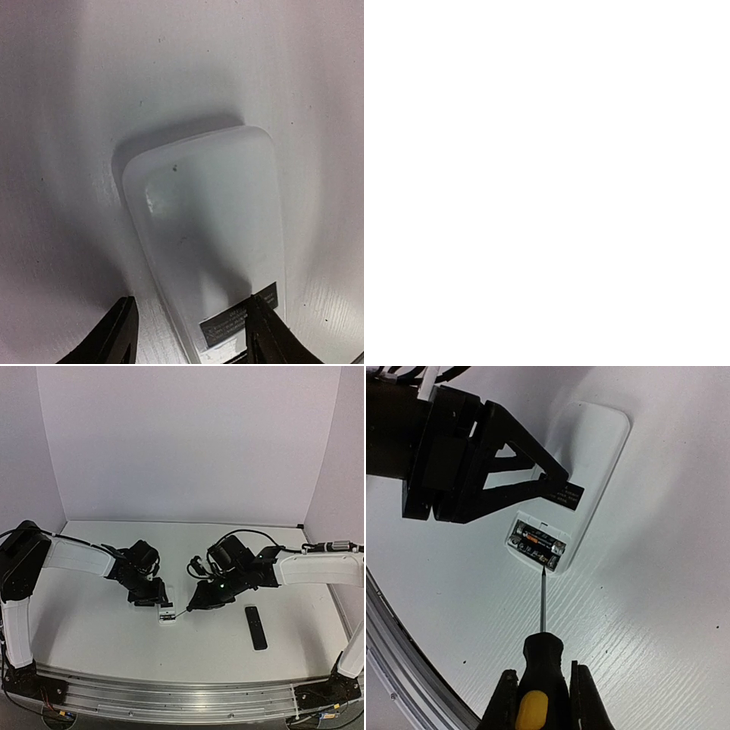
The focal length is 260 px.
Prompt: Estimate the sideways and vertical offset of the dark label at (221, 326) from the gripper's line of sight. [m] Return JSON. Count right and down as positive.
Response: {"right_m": 0.013, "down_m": 0.007}

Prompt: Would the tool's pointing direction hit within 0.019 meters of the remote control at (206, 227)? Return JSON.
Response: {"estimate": false}

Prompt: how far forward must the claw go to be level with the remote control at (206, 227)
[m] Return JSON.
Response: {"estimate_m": 0.005}

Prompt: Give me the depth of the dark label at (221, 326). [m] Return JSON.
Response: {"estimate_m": 0.093}

